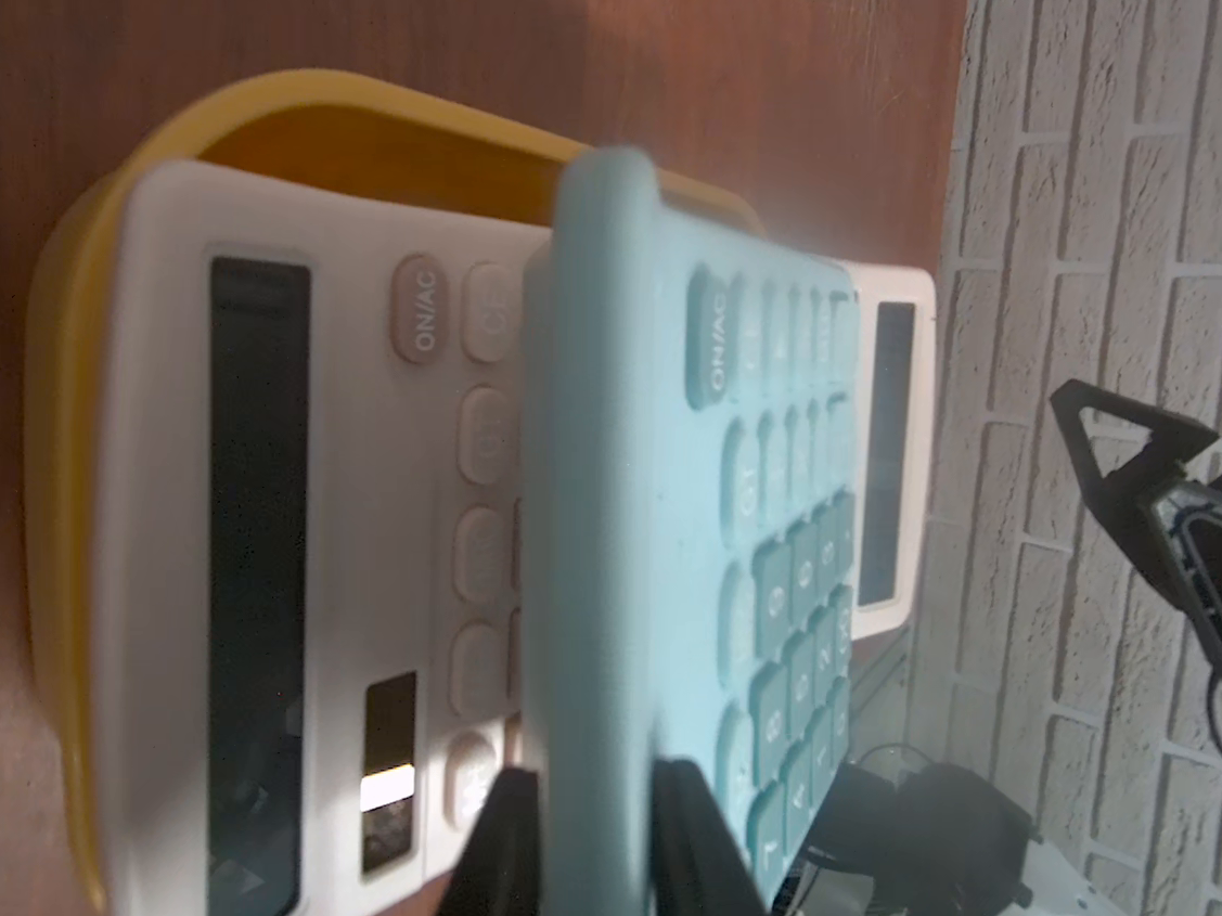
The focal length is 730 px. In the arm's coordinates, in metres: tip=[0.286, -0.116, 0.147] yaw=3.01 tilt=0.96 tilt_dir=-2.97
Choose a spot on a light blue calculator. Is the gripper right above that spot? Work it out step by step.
Light blue calculator: at (686, 329)
Spot straight below the gripper: (370, 654)
Offset right in the picture ≈ 0.012 m
Offset up in the picture ≈ 0.055 m
Picture right, in the arm's axes = (cos(yaw), sin(yaw)) = (cos(3.01), sin(3.01)) = (-0.991, 0.131)
Picture up, in the arm's axes = (-sin(yaw), cos(yaw)) = (-0.131, -0.991)
Move = offset right · picture right + offset up · picture up = 0.012 · (-0.991, 0.131) + 0.055 · (-0.131, -0.991) = (-0.019, -0.053) m
New position = tip + move = (0.286, -0.116) + (-0.019, -0.053) = (0.267, -0.169) m
Distance to move = √((-0.019)² + (-0.053)²) = 0.056 m
Lined up (within 0.02 m)? 0.056 ≥ 0.02, so no
